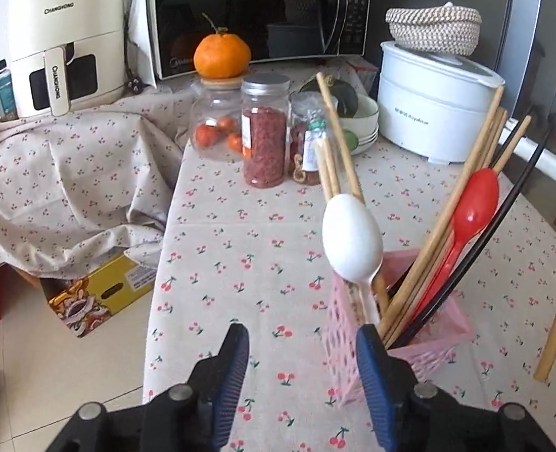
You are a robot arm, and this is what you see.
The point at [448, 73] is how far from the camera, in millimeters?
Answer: It's 375 millimeters away.
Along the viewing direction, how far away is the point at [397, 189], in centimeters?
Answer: Its depth is about 42.8 centimeters.
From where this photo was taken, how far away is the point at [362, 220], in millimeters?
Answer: The point at [362, 220] sits about 173 millimeters away.
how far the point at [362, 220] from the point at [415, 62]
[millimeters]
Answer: approx 373 millimeters
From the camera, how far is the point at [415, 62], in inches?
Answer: Roughly 15.7 inches.
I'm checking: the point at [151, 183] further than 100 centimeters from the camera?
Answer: no
